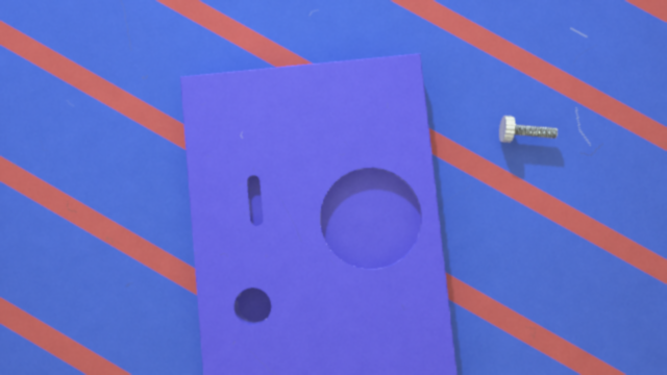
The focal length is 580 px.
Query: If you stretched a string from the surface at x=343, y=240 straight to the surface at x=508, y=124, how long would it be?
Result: about 9 centimetres
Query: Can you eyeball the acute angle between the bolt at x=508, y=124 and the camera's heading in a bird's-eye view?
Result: about 84°
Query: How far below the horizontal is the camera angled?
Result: about 85°
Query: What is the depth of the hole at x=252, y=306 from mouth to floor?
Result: about 1 centimetre
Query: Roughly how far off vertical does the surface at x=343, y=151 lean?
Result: about 90°
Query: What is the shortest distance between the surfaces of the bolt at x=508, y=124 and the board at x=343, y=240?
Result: about 3 centimetres
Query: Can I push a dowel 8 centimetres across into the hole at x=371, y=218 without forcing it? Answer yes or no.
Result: no
